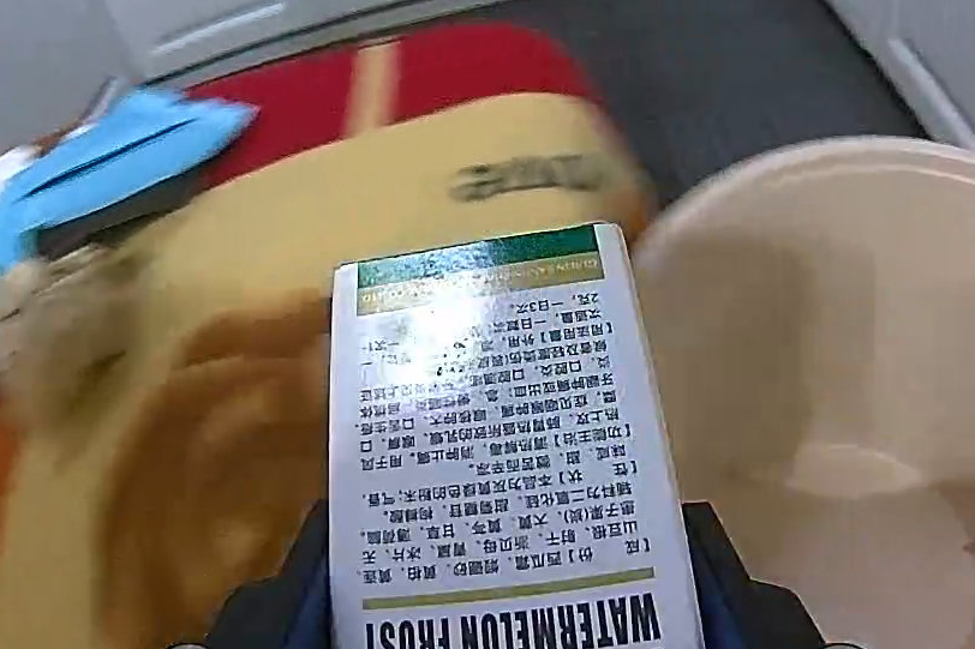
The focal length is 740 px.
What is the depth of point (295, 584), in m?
0.088
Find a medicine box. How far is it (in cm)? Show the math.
Location: (518, 563)
Endpoints: (328, 575), (689, 553)
Size in the image = sqrt((689 - 328)**2 + (575 - 553)**2) = 362 px
Real size ~ 4.8 cm
Depth = focal length * real size / size in the image = 740 * 4.8 / 362 = 9.8 cm
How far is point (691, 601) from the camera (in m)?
0.088
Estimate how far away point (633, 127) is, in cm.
106.7
